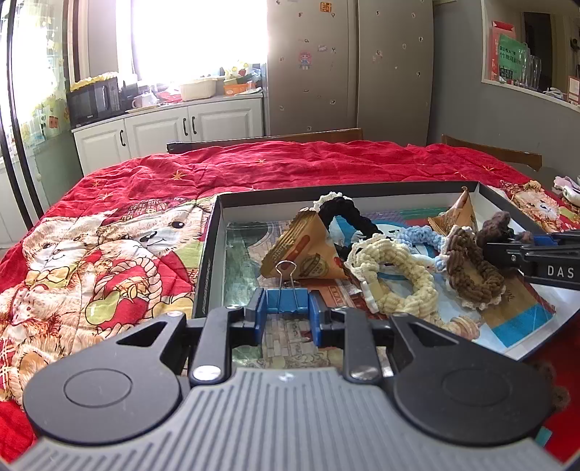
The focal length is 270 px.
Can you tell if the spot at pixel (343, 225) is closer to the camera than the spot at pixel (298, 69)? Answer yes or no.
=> Yes
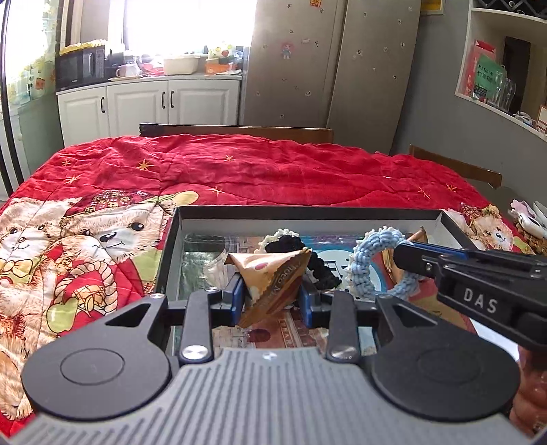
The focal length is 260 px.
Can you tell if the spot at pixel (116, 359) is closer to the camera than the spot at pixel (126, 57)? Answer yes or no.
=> Yes
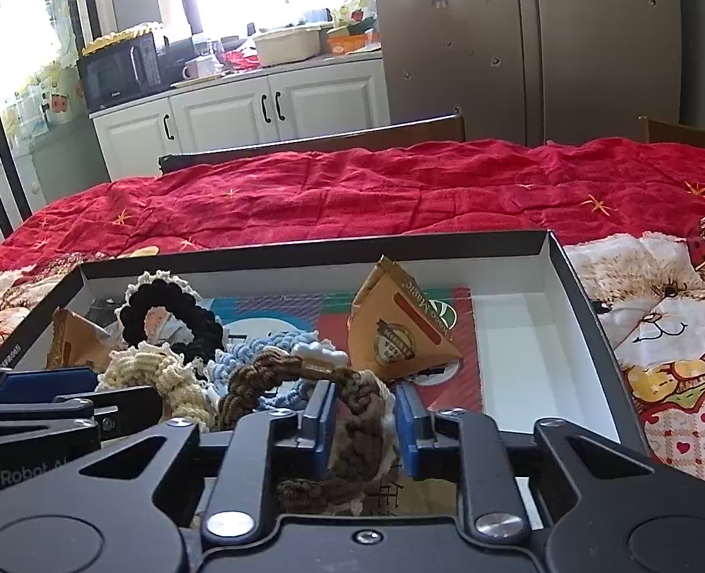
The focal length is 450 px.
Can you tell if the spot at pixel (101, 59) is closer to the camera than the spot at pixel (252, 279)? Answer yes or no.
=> No
